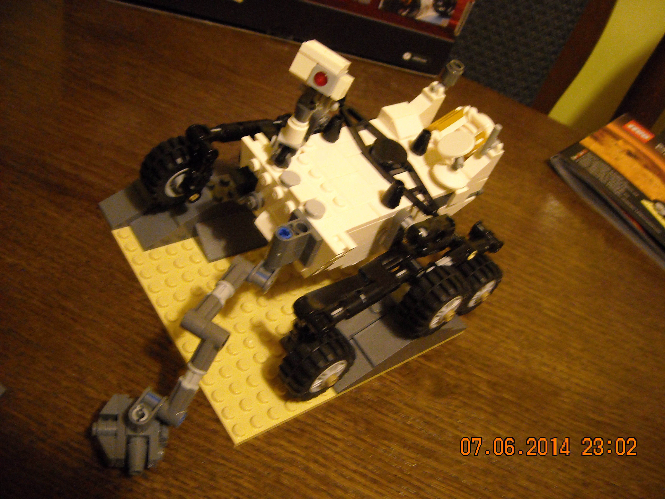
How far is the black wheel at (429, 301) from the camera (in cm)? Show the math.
Endpoints: (404, 330), (460, 273)
Real size: about 3.3 cm
Size in pixels = sqrt((460 - 404)^2 + (330 - 273)^2) = 80 px
Focal length: about 670 px
Distance = focal length * real size / size in pixels = 670 * 3.3 / 80 = 27.6 cm
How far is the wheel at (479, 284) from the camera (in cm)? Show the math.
Endpoints: (476, 255), (476, 307)
Real size: about 2.5 cm
Size in pixels = 307 - 255 = 52 px
Distance = focal length * real size / size in pixels = 670 * 2.5 / 52 = 32.2 cm
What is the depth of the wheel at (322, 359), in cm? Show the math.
Endpoints: (281, 363), (353, 363)
Real size: about 2.8 cm
Size in pixels = 353 - 281 = 72 px
Distance = focal length * real size / size in pixels = 670 * 2.8 / 72 = 26.1 cm
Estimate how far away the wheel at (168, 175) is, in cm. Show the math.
Endpoints: (169, 138), (169, 206)
Real size: about 2.9 cm
Size in pixels = 206 - 138 = 68 px
Distance = focal length * real size / size in pixels = 670 * 2.9 / 68 = 28.6 cm
